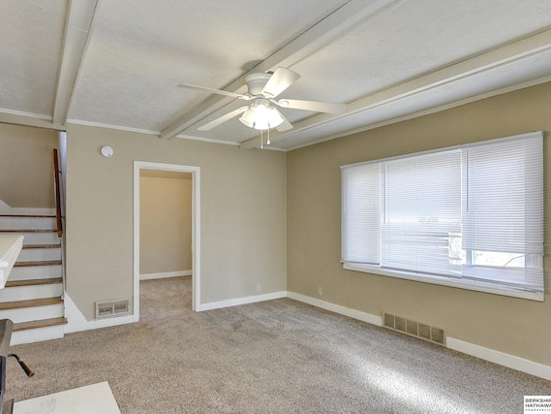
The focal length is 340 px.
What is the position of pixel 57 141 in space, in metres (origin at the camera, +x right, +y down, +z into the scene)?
(-3.47, -1.05, 5.46)

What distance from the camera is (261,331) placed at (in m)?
3.99

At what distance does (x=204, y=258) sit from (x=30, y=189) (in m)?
3.08

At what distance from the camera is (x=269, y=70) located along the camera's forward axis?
8.05 ft

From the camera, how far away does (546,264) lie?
2726mm

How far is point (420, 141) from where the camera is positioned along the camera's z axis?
12.1 ft

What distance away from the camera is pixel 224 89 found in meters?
3.03

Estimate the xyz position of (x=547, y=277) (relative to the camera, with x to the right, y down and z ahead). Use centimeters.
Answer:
(225, 58, 272)

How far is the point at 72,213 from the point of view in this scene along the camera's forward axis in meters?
4.07

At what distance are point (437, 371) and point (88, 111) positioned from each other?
171 inches

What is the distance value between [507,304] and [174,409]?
291 cm

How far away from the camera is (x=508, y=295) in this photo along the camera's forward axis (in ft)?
9.65

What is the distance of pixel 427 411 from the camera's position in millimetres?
2329

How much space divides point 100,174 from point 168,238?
362 centimetres

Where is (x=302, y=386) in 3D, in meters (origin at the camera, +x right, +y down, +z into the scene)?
(0.22, 1.44, 2.70)

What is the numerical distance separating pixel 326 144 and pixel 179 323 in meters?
3.17

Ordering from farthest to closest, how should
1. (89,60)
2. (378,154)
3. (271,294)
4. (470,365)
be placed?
(271,294) > (378,154) > (470,365) > (89,60)

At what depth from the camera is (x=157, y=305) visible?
5160mm

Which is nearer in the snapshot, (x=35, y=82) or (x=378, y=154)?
(x=35, y=82)

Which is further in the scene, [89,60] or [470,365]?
[470,365]

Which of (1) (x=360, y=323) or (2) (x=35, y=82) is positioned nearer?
(2) (x=35, y=82)

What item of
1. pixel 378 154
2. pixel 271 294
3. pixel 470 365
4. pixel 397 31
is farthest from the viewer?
pixel 271 294

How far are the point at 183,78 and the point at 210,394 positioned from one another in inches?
100
